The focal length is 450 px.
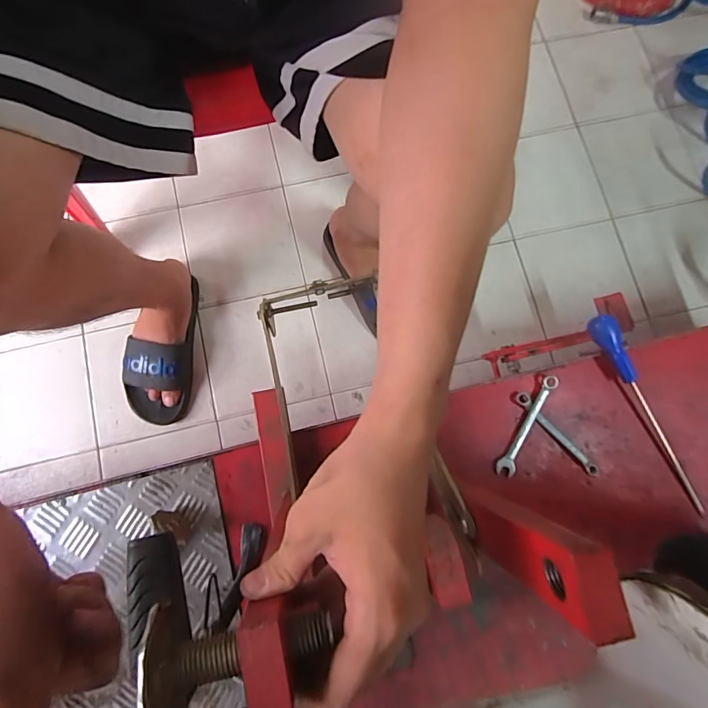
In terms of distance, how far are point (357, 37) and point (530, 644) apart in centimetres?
66.3

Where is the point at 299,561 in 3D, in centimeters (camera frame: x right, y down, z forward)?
(-3.0, 10.7, 24.4)

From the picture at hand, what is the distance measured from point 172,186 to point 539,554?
0.804m

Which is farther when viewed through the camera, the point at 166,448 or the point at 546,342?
the point at 166,448

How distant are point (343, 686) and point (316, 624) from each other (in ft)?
0.089

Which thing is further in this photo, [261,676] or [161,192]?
[161,192]

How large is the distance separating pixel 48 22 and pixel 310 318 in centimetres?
54.7

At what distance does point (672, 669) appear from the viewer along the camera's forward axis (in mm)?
303

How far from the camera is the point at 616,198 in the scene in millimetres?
866

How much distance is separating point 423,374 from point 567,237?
0.769 metres

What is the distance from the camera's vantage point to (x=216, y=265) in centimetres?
79.0

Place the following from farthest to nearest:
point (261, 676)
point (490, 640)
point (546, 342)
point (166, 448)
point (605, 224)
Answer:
point (605, 224) → point (166, 448) → point (546, 342) → point (490, 640) → point (261, 676)

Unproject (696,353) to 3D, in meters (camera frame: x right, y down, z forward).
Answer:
(0.473, -0.005, 0.663)

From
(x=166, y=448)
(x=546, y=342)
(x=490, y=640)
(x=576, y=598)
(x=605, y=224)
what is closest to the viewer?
(x=576, y=598)

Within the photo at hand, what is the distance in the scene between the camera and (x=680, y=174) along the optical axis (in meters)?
0.864

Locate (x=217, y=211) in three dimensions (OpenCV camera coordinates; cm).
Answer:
(-25.8, -26.9, 80.4)

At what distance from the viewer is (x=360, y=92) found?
30.7 cm

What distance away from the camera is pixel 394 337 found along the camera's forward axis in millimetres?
247

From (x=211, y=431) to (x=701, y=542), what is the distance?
0.637 metres

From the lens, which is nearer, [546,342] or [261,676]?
[261,676]

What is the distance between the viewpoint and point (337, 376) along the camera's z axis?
2.582 ft

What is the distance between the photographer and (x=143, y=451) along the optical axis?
74.3cm

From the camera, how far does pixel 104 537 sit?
0.555 metres
